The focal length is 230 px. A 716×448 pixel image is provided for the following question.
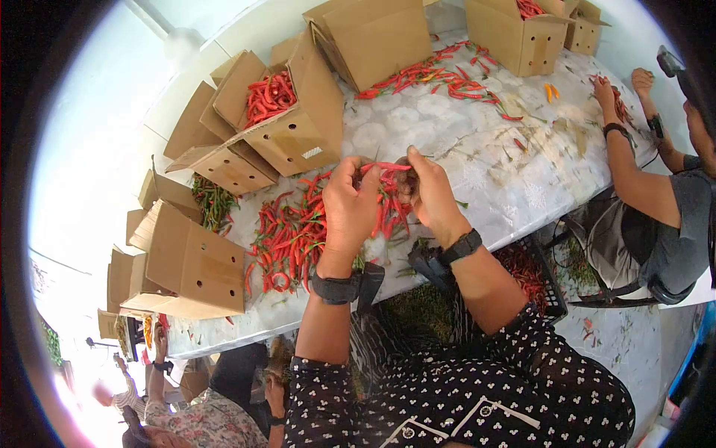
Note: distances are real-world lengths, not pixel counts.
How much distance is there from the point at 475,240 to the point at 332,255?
7.49 inches

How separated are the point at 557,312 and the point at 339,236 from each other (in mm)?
871

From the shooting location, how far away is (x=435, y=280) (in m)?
0.33

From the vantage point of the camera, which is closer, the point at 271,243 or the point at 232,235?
the point at 271,243

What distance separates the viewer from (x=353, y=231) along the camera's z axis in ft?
0.86

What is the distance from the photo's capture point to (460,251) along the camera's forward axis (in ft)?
0.98

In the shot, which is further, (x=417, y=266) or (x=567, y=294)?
(x=567, y=294)

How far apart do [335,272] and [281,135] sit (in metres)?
0.28

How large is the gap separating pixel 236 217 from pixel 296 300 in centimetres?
29.6

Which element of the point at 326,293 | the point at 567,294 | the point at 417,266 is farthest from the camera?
the point at 567,294

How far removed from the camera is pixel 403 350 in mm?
491

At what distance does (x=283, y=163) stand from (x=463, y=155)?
14.53 inches

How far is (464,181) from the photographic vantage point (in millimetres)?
381

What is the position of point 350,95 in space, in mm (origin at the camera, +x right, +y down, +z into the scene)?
(-76, -381, 533)

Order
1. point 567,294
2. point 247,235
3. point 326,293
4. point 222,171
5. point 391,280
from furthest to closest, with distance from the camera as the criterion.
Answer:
point 567,294
point 247,235
point 222,171
point 391,280
point 326,293

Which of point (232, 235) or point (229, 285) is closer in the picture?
point (229, 285)

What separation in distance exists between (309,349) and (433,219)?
0.807 feet

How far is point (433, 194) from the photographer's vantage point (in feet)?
0.96

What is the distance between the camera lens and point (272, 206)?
468 mm

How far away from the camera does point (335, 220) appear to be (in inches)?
10.43

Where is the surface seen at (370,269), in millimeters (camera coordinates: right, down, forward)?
(-10, 44, 313)

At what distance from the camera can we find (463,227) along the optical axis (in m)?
0.30

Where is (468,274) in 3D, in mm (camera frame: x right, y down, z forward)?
(126, 52, 299)
